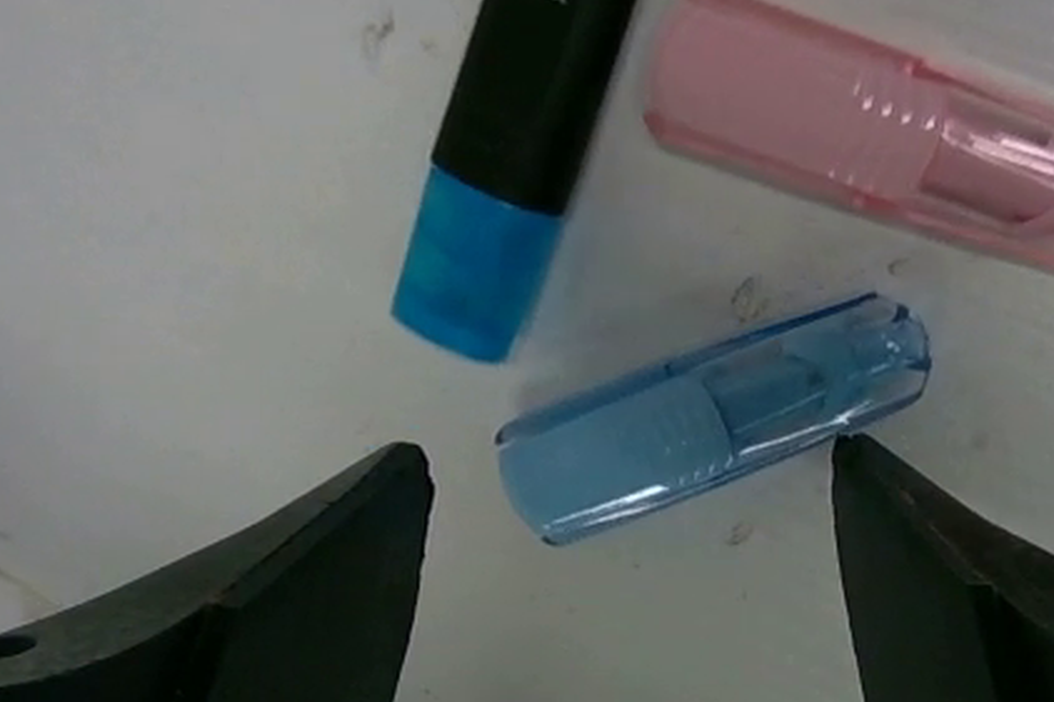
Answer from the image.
In a mirror-image copy of this picture, where would the bright pink cap at (785, 98) be relative to the blue cap at (478, 251): right or left? left
Is the bright pink cap at (785, 98) closer to the image's left edge than to its right edge? no
Which of the blue cap at (478, 251) or the bright pink cap at (785, 98) would a wiper moving downward from the image's top border reach sooner? the bright pink cap
